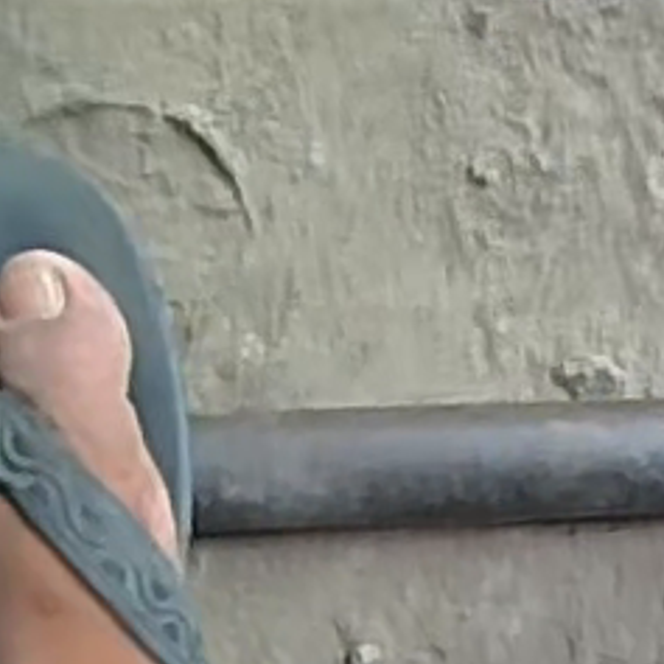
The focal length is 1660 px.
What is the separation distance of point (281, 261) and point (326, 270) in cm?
1.2

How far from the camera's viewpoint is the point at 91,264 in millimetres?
394

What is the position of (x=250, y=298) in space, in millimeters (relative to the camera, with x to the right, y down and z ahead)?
(-21, -9, 435)

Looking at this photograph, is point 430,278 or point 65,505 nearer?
point 65,505

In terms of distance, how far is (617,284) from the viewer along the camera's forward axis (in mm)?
441

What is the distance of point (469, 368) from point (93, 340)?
0.110 m

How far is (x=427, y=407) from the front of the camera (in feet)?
1.386

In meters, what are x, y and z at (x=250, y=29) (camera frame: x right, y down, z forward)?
(-0.021, -0.077, 0.422)

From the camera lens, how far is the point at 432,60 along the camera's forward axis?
0.428 meters

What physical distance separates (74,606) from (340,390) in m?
0.108

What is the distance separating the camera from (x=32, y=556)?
35.9 cm

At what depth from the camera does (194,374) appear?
1.433 feet

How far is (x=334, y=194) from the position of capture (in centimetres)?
43.2

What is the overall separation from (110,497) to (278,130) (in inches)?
4.54

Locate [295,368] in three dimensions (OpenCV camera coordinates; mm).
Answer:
(-9, 9, 438)

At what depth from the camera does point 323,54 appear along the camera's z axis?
425 mm

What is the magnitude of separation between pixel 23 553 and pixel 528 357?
0.488 feet

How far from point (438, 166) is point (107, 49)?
90 mm

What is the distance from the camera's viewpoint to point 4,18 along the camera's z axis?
414 mm
